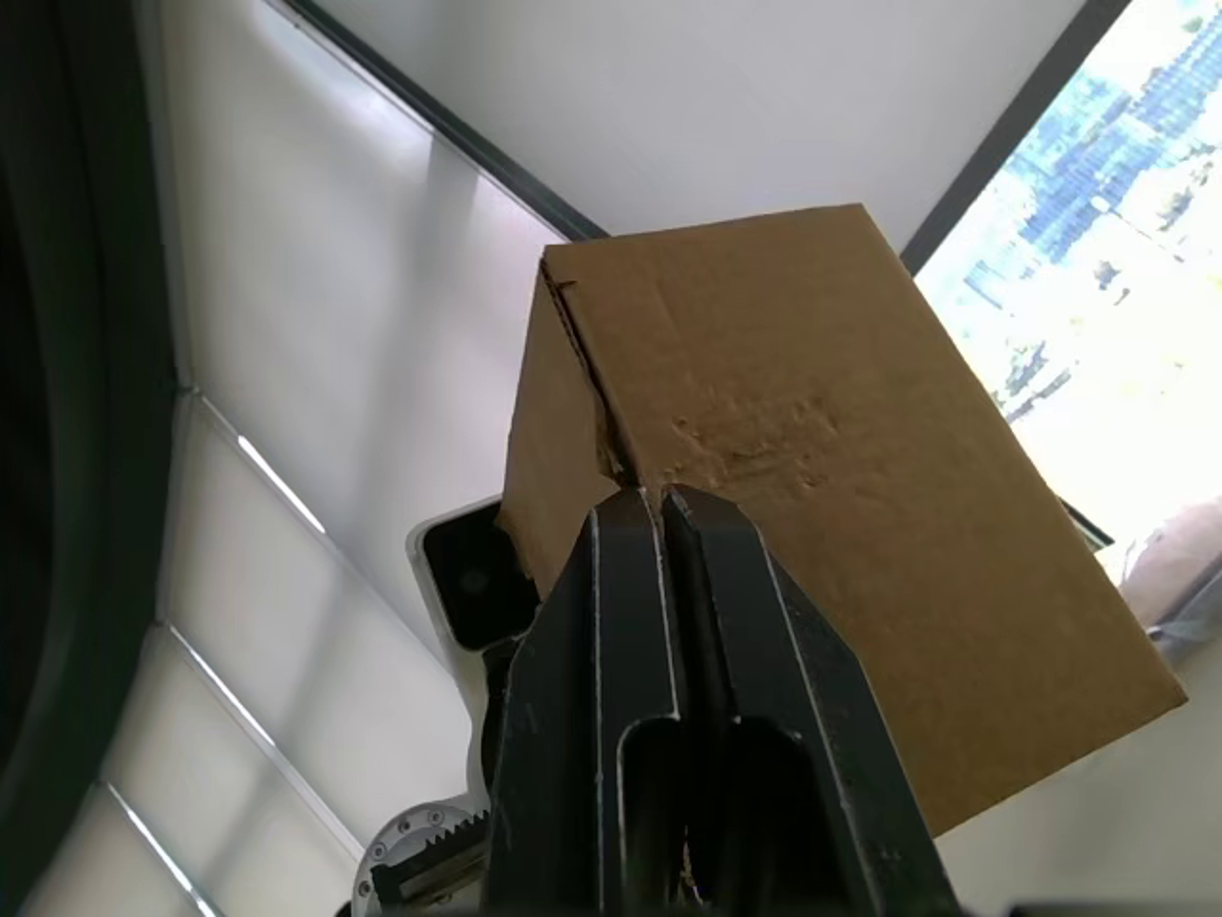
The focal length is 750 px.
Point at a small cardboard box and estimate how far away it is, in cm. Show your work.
Location: (760, 362)
Edge pixels: (597, 241), (974, 812)
Size in pixels = sqrt((974 - 597)^2 + (812 - 241)^2) = 684 px
True size: about 10.5 cm
Distance from the camera = focal length * true size / size in pixels = 750 * 10.5 / 684 = 11.5 cm
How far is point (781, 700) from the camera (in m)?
0.063
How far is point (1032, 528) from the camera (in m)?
0.123
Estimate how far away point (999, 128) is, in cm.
73.4
